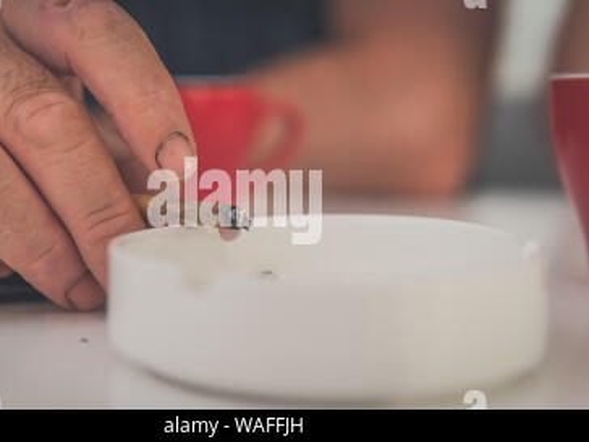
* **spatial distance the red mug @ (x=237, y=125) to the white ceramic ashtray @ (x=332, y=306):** 26 cm
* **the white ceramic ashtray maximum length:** 9 cm
